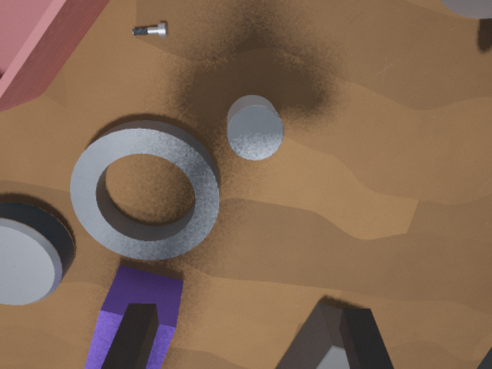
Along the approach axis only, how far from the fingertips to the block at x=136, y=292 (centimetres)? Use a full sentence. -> The gripper's remaining advance to be level with the block at x=136, y=292 is 12.9 centimetres.
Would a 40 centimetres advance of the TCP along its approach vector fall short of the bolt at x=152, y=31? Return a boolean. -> False
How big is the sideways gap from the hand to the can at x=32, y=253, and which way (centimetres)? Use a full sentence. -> I need to move sideways to line up with the can at x=32, y=253, and the move is 17.0 centimetres to the left.
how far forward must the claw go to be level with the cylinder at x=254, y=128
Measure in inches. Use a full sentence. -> The along-axis distance from the fingertips to the cylinder at x=254, y=128 works out to 5.1 inches.
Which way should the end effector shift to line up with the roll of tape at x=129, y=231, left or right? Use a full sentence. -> With respect to the fingers, the roll of tape at x=129, y=231 is located on the left.
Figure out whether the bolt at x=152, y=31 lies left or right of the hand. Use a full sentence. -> In the photo, the bolt at x=152, y=31 is found to the left of the gripper.
